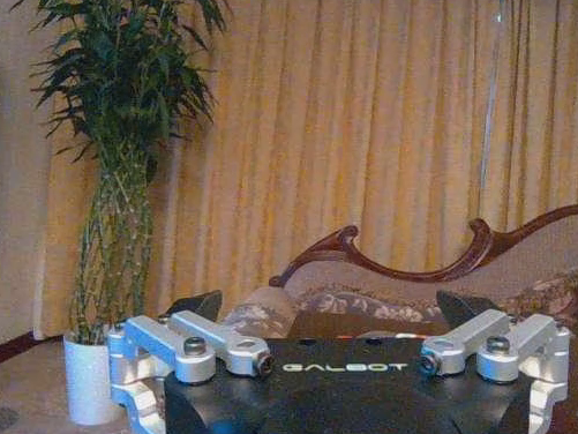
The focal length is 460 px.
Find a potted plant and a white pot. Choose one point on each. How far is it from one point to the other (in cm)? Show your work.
Potted plant: at (122, 81), depth: about 186.2 cm
White pot: at (91, 406), depth: about 186.4 cm
Difference across the image: about 135.4 cm
Depth difference = 186.4 - 186.2 = 0.2 cm
Straight-line distance = sqrt(difference across the image^2 + depth difference^2) = sqrt(135.4^2 + 0.2^2) = 135.4 cm
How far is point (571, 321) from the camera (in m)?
1.659
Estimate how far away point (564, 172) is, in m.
2.476
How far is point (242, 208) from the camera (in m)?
2.606
